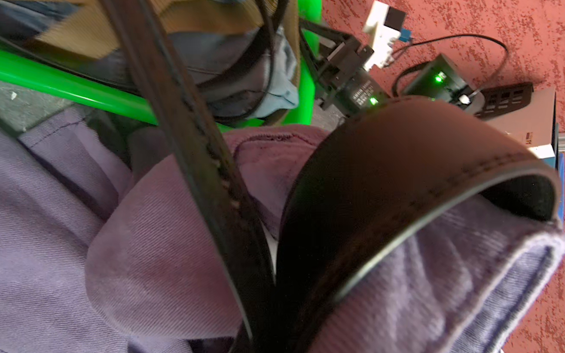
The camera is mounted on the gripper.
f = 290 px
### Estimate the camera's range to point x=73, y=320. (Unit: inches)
Roughly 10.3 inches from the viewpoint.

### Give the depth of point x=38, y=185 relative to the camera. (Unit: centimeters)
Approximately 25.3 centimeters.

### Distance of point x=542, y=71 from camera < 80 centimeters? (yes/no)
Yes

